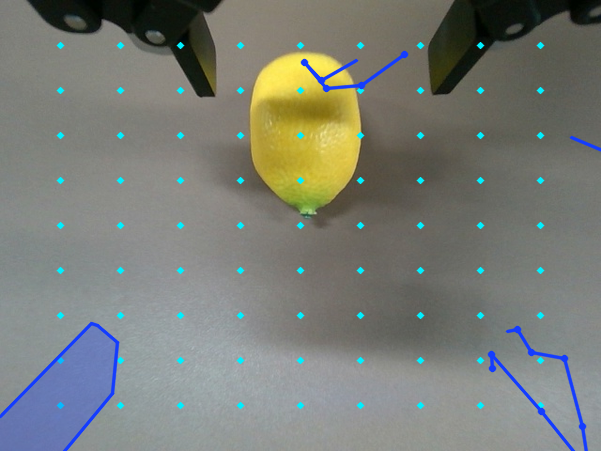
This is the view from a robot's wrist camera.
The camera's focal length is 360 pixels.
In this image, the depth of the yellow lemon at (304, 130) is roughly 16.7 cm.
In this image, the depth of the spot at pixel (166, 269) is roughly 20.4 cm.
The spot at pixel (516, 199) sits 22.1 cm from the camera.
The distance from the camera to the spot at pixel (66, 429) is 17.9 cm.
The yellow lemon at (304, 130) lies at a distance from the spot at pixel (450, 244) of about 11.1 cm.
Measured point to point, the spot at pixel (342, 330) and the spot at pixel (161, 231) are 11.6 cm apart.
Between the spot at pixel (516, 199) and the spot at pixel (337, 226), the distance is 11.3 cm.
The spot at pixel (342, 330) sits 19.6 cm from the camera.
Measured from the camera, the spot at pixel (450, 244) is 21.1 cm away.
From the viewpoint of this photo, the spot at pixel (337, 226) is 21.3 cm away.
